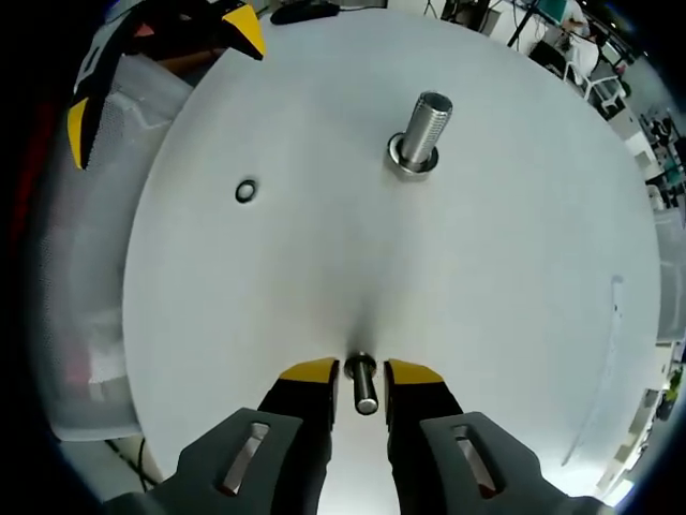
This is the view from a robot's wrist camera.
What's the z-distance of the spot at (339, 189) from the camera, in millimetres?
150

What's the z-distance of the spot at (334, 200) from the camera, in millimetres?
148

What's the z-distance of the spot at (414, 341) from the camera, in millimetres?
136

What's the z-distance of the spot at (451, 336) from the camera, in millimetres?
137

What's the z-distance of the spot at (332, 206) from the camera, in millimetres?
148

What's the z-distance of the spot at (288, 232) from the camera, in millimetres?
145

